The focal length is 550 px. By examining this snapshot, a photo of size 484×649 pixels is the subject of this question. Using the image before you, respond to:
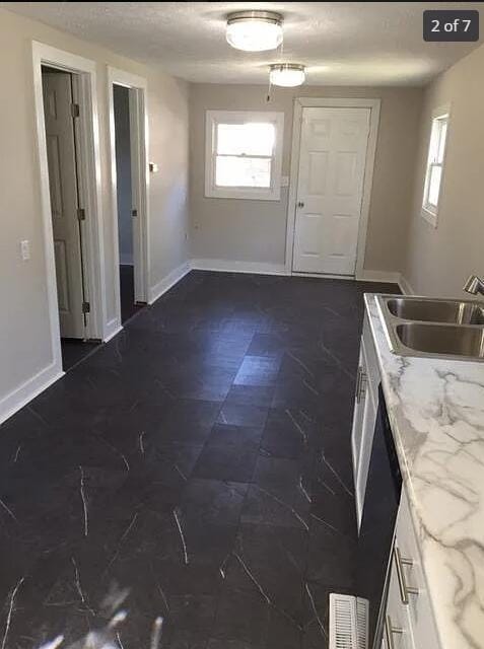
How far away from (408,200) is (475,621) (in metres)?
6.28

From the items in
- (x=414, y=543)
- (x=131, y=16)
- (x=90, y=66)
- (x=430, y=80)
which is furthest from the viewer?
(x=430, y=80)

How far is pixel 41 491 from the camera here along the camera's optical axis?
8.54 ft

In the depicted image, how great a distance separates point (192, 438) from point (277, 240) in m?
4.37

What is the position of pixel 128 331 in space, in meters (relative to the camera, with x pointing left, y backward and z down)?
(1.01, -4.88, 0.06)

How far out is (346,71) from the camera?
509cm

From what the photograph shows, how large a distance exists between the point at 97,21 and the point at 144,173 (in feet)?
6.61

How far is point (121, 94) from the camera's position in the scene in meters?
6.70

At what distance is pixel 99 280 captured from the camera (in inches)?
176

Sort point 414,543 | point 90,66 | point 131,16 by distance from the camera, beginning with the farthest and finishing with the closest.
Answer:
point 90,66 > point 131,16 > point 414,543

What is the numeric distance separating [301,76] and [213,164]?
7.73ft

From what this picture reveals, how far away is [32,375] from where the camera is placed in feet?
11.7

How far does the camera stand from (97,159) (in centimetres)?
422

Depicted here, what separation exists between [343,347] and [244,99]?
3592 mm

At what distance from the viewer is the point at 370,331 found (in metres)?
2.33

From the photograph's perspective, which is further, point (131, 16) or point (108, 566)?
point (131, 16)

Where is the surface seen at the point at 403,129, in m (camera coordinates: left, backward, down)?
(-1.89, -6.41, -2.29)

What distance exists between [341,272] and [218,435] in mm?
4324

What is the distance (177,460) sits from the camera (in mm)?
2900

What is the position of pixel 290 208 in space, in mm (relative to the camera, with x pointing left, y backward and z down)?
(-613, -6891, -1462)

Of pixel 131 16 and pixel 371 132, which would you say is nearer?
pixel 131 16

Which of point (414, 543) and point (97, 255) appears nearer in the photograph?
point (414, 543)

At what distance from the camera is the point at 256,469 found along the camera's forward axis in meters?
2.85
